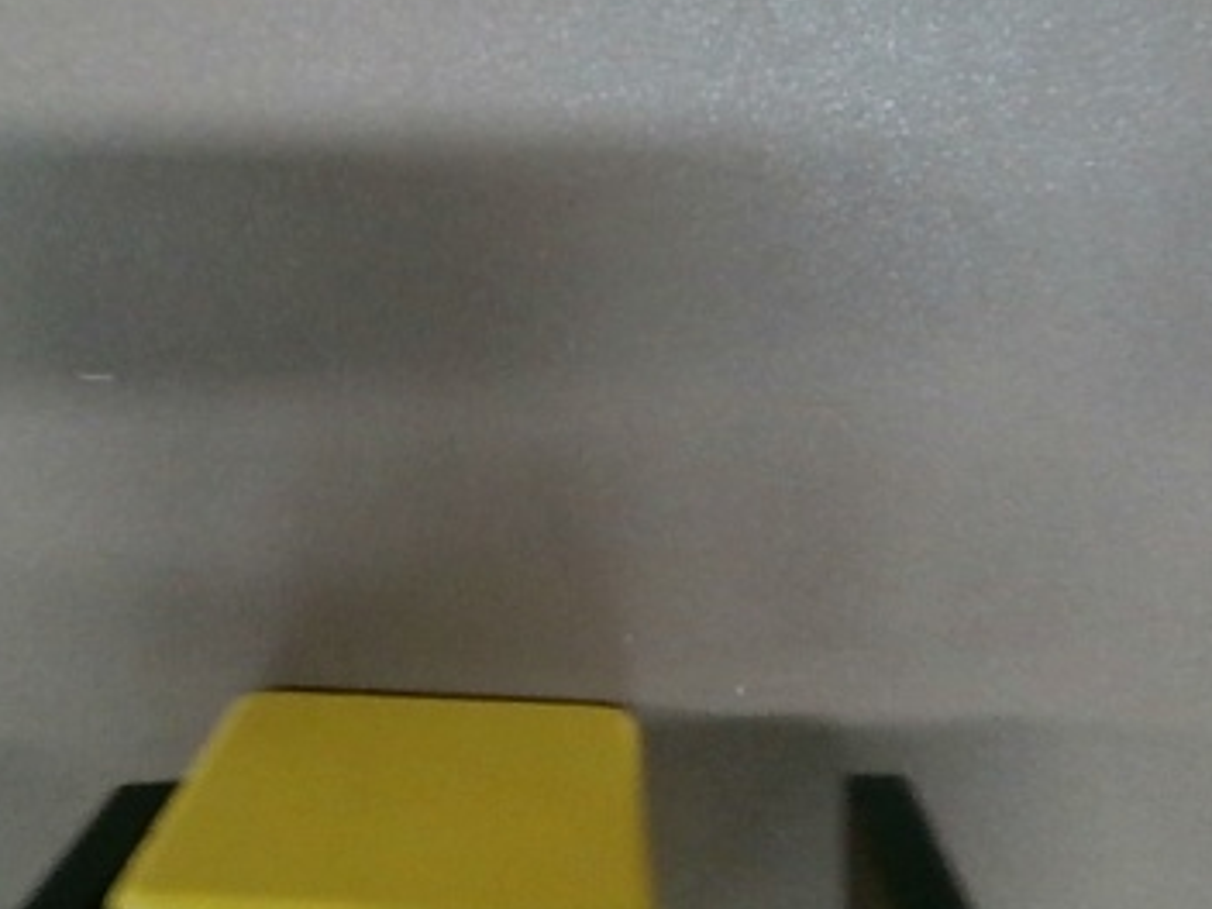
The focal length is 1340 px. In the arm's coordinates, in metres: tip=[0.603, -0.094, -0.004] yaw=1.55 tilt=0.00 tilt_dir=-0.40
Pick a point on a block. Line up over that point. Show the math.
Block: at (397, 883)
Spot straight below the gripper: (516, 821)
Gap right in the image ≈ -0.008 m
Gap up in the image ≈ 0.015 m (measured parallel to the ground, though from here the point appears below the landing spot)
Image right, in the arm's axes = (cos(yaw), sin(yaw)) = (cos(1.55), sin(1.55)) = (0.021, 1.000)
Image up, in the arm's axes = (-sin(yaw), cos(yaw)) = (-1.000, 0.021)
Move = gap right * image right + gap up * image up = -0.008 * (0.021, 1.000) + 0.015 * (-1.000, 0.021) = (-0.015, -0.008) m
Target = tip + move = (0.603, -0.094) + (-0.015, -0.008) = (0.588, -0.102) m
Length of the move = sqrt((-0.015)^2 + (-0.008)^2) = 0.017 m
Lined up to begin with (within 0.02 m)? 0.017 < 0.02, so yes
